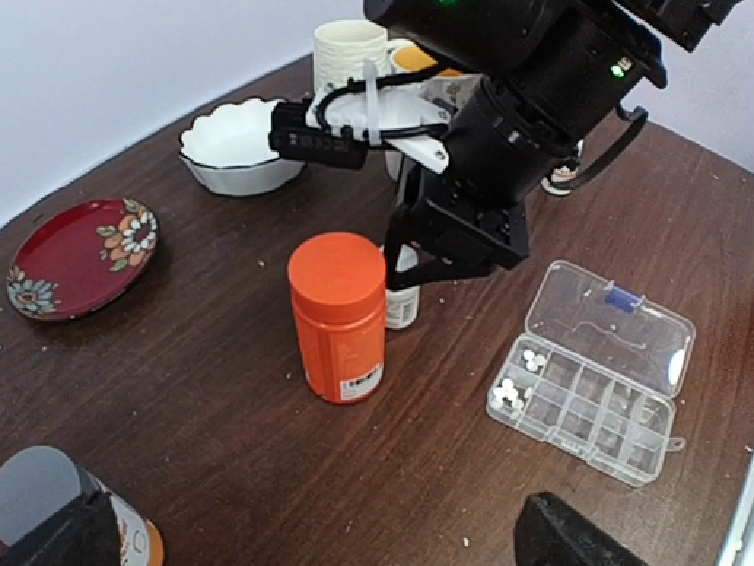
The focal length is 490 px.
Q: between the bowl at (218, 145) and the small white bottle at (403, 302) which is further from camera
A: the bowl
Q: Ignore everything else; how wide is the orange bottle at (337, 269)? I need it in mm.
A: 48 millimeters
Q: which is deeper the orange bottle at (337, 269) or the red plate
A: the red plate
